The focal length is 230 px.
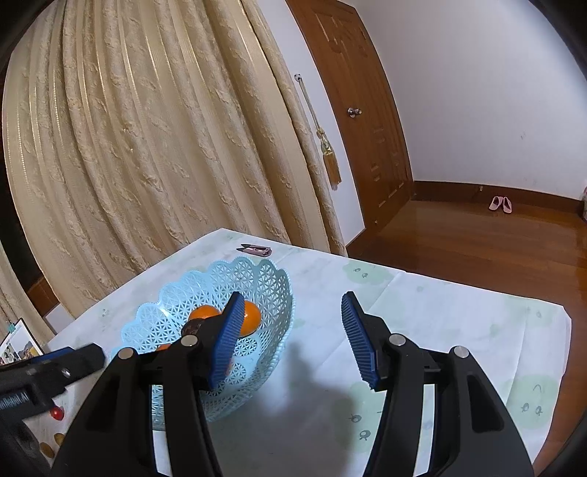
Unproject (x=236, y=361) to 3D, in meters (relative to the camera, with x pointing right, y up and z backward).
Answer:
(-0.052, -0.115, -0.188)

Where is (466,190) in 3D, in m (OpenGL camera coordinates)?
(1.675, 0.474, -1.637)

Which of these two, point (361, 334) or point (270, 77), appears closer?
point (361, 334)

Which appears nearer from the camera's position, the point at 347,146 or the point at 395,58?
the point at 347,146

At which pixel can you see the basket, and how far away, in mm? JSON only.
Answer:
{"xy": [257, 279], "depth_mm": 245}

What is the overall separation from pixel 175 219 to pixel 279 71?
0.724 meters

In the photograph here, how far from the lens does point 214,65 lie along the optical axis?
621 millimetres

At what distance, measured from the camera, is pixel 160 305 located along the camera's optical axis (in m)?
0.244

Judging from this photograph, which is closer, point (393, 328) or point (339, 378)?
point (339, 378)

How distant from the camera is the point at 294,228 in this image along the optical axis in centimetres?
96.7

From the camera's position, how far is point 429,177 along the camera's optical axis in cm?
189.8

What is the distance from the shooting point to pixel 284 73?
2.508 feet

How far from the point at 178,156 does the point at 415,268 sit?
1407 millimetres

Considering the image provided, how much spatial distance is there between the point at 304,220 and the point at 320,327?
773 mm

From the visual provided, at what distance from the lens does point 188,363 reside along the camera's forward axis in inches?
2.44

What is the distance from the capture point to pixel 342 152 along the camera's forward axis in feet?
4.273

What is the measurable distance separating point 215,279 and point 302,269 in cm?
11.4

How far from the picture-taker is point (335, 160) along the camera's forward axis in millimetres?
1198
